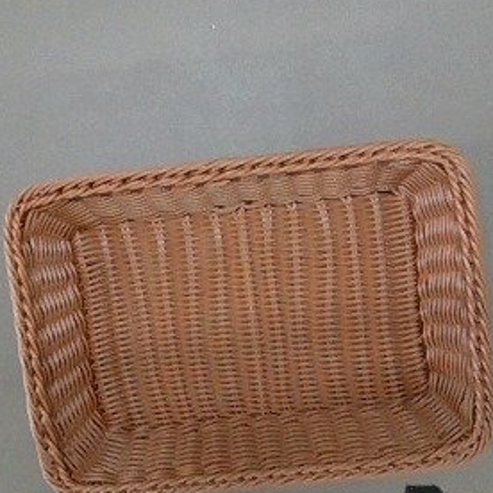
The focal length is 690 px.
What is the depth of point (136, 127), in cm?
56.1
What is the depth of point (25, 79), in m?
0.560
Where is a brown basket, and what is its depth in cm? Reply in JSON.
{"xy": [236, 322], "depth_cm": 56.5}
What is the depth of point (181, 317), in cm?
56.6
